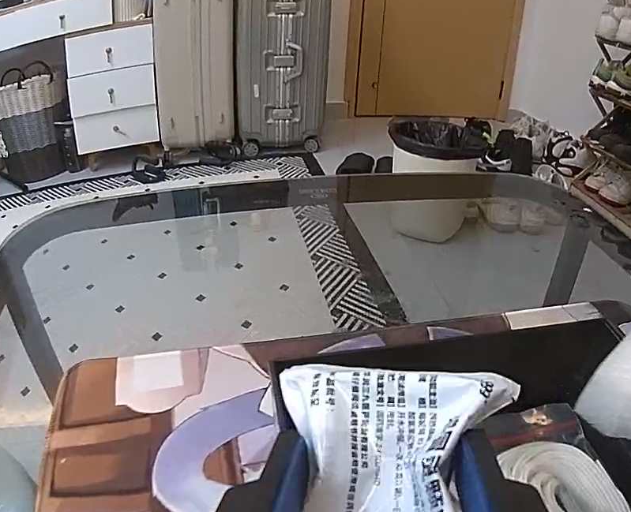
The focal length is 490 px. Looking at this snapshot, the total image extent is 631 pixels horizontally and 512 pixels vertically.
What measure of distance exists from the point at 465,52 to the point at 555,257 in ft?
7.448

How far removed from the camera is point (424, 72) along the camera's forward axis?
7.834 feet

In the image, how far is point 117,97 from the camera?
170.0 cm

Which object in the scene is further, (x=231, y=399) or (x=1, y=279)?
(x=1, y=279)

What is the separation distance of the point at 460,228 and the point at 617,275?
17.6 cm

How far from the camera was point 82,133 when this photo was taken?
174.4cm

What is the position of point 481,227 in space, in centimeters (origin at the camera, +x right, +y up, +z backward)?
(18.1, 3.4, -51.2)

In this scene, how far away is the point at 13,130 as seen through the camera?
1698mm

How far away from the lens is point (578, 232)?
0.501 m

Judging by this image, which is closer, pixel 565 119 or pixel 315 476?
pixel 315 476

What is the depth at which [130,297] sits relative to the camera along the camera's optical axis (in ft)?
1.252

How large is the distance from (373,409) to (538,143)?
2133 millimetres

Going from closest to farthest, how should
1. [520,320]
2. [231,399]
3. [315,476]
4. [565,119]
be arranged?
[315,476]
[520,320]
[231,399]
[565,119]

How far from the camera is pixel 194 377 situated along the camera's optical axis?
0.947ft

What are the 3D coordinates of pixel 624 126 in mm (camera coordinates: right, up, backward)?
(1158, 542, -1552)

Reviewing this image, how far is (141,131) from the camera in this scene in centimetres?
180.1

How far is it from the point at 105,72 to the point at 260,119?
2.131ft

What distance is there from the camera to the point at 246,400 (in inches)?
10.72

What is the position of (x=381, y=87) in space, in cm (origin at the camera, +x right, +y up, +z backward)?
(32.1, 88.4, -240.3)

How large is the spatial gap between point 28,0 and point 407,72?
184.1cm

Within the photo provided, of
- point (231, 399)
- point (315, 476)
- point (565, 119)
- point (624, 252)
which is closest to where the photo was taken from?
point (315, 476)

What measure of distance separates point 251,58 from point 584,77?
148.8 centimetres

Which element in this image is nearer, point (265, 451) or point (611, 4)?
point (265, 451)
